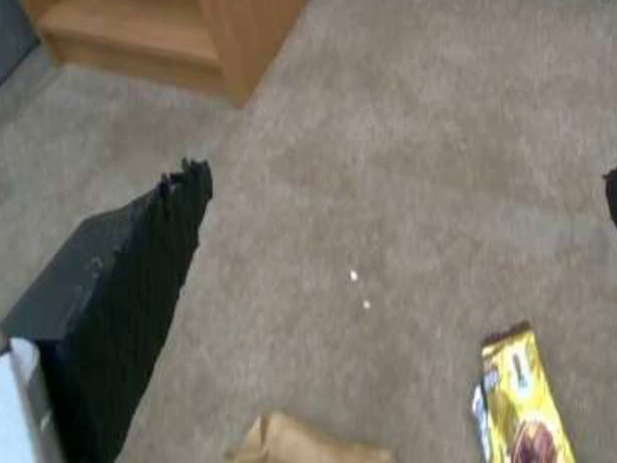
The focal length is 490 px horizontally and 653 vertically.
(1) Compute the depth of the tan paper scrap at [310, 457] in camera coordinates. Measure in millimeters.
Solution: 448 millimeters
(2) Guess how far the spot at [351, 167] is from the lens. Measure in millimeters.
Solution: 640 millimeters
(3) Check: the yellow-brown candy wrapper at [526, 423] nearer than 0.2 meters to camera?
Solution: no
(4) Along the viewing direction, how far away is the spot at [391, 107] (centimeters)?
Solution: 68.0 centimeters
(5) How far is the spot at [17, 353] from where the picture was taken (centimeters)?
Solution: 7.9 centimeters
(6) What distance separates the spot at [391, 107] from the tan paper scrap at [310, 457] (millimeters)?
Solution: 381 millimeters
